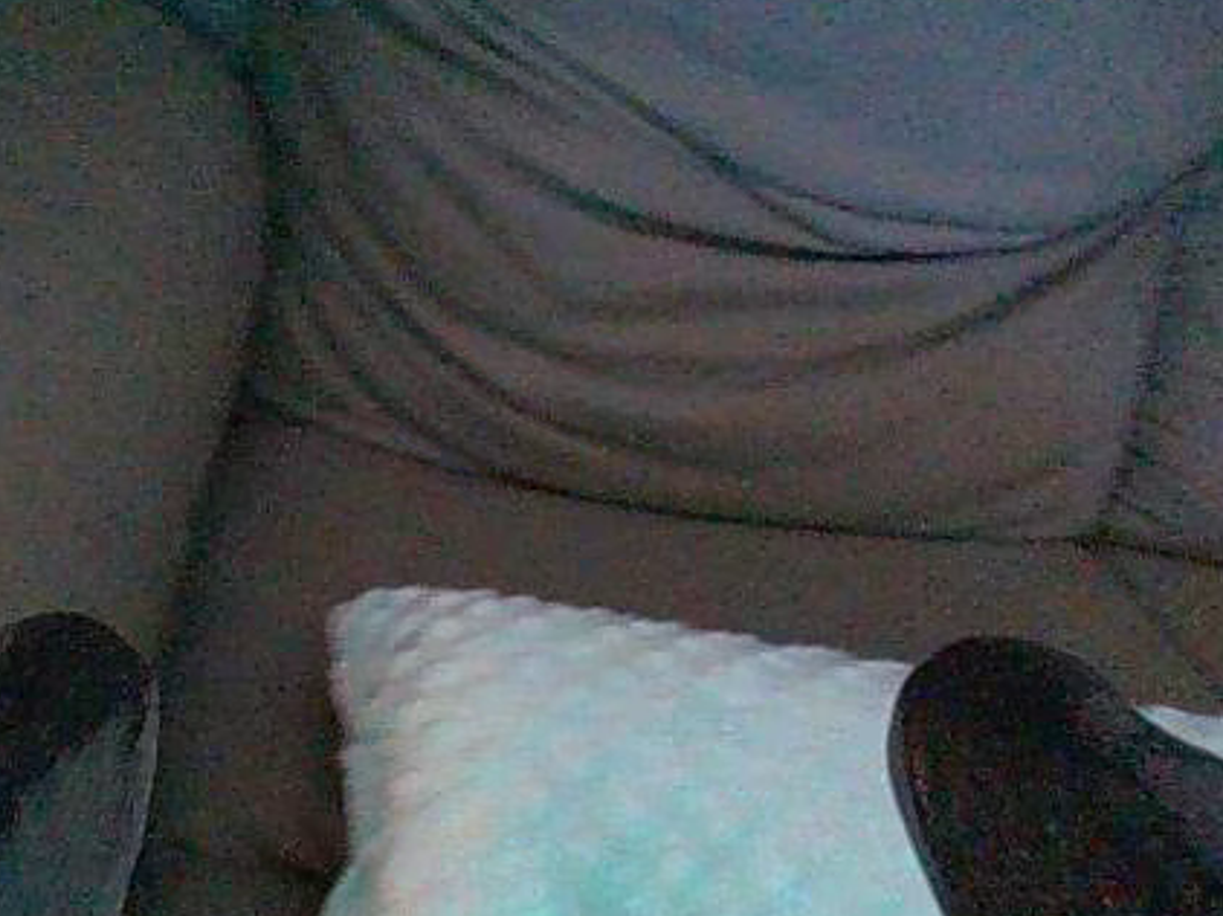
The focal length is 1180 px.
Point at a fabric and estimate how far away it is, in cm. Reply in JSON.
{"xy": [792, 250], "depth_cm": 55.2}
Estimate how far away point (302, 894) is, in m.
0.377
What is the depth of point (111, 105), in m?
0.473
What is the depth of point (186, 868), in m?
0.382
